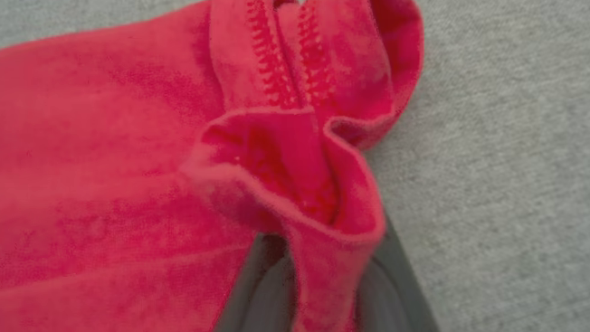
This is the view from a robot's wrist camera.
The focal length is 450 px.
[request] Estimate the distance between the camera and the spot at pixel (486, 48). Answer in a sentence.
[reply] In camera coordinates, the spot at pixel (486, 48) has a depth of 116 mm.
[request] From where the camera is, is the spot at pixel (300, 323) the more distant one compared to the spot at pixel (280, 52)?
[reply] no
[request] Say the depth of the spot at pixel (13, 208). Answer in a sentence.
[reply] The camera depth at the spot at pixel (13, 208) is 99 mm.
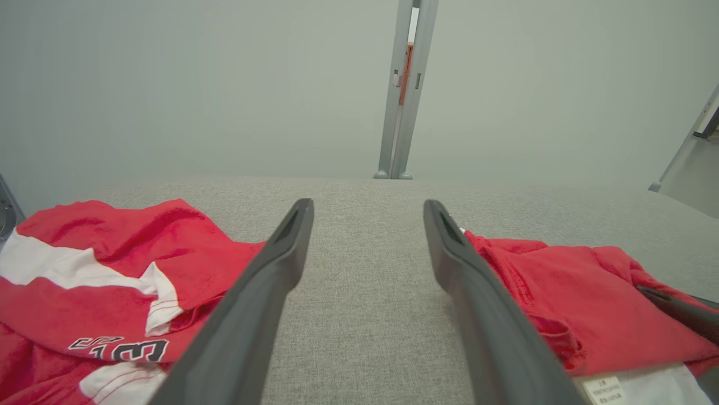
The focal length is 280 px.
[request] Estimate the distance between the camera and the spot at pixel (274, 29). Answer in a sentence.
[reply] In camera coordinates, the spot at pixel (274, 29) has a depth of 583 mm.
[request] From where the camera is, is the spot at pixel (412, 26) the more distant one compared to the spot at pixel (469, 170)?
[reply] no
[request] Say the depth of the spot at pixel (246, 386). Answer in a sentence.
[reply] The camera depth at the spot at pixel (246, 386) is 57 mm.
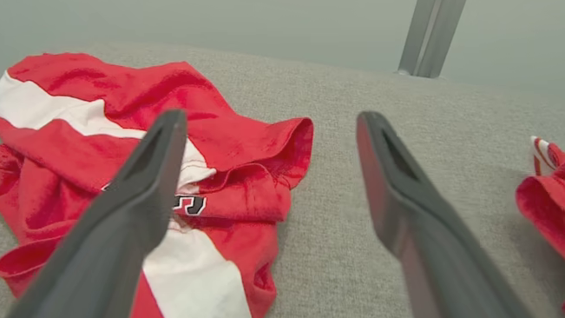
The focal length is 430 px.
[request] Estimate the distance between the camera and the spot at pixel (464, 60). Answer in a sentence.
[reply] In camera coordinates, the spot at pixel (464, 60) has a depth of 794 mm.
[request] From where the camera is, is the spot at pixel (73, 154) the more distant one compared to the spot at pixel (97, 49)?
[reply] no
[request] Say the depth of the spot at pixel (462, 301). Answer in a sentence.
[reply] The camera depth at the spot at pixel (462, 301) is 69 mm.
